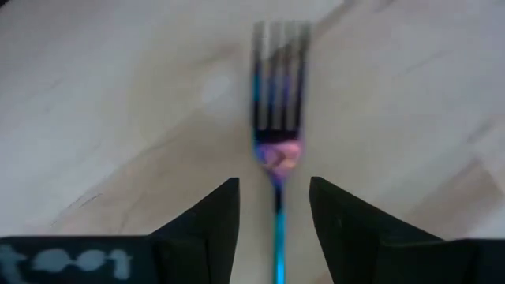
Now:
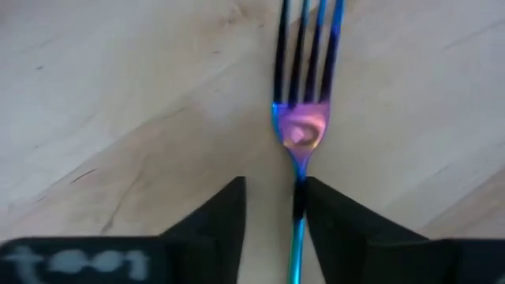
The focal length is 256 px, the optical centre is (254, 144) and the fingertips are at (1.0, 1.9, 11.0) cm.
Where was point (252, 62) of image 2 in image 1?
[235, 94]
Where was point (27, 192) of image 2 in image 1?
[41, 216]
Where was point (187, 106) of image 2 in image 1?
[180, 135]
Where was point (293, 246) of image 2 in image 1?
[276, 248]
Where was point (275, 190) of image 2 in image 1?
[259, 204]
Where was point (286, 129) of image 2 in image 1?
[266, 153]
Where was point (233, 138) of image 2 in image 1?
[221, 162]
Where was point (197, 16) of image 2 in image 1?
[185, 57]
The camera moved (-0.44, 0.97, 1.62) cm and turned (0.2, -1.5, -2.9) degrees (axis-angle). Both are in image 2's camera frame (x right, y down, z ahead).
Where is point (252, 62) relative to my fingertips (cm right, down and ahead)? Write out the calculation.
In image 1: (235, 94)
Lens distortion: small
Without the rotation = (235, 94) rotated by (-0.2, 1.5, 2.9) degrees = (244, 94)
Parallax in y = 94 - 62 = 32 px
Pixels from centre = 94 - 144 = -50 px
Depth = (focal length × move down - pixels from centre × move ahead) / parallax = (256 × 0.97 - (-50) × 1.62) / 32 = (248.32 - (-81)) / 32 = 329.32 / 32 = 10.3 cm
Right of the camera = (x - centre x) × depth / focal length = (252 - 254) × 10.3 / 256 = -0.1 cm
Down from the camera = (y - centre y) × depth / focal length = (62 - 144) × 10.3 / 256 = -3.3 cm
From the fingertips = (right, down, depth) - fingertips = (-0.1, -3.3, 10.3) - (1.0, 1.9, 11.0) = (-1.1, -5.2, -0.7) cm
Would the fingertips close on that exact spot? no
